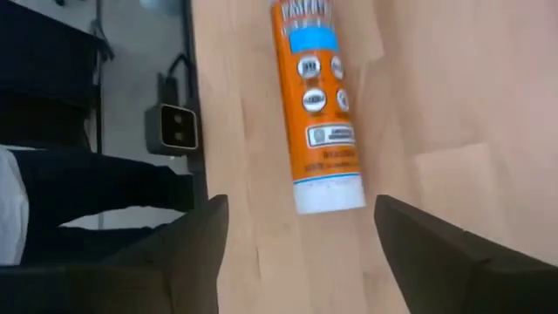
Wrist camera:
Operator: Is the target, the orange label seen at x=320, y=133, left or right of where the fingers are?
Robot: Right.
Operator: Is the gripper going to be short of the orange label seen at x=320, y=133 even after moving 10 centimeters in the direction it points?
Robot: No.
